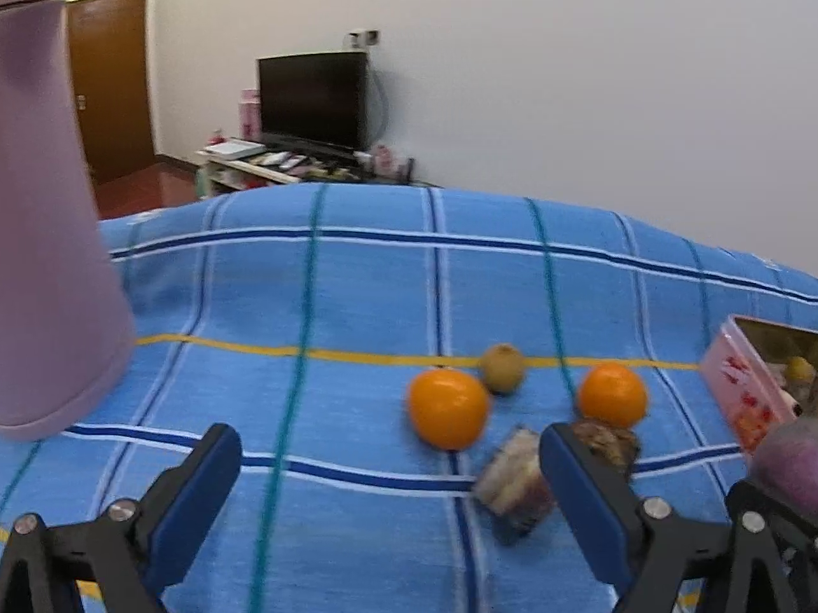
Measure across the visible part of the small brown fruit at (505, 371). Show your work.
Real span ~ 2.6 cm
Edge pixels: (485, 351), (519, 385)
Span in pixels = sqrt((519 - 485)**2 + (385 - 351)**2) = 48 px
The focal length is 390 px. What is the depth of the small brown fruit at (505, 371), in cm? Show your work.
Distance = focal length * real span / span in pixels = 390 * 2.6 / 48 = 21.1 cm
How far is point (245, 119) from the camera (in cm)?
197.3
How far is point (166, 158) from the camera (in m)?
3.262
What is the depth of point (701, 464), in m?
0.159
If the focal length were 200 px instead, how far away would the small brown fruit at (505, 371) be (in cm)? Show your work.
Distance = focal length * real span / span in pixels = 200 * 2.6 / 48 = 10.8 cm
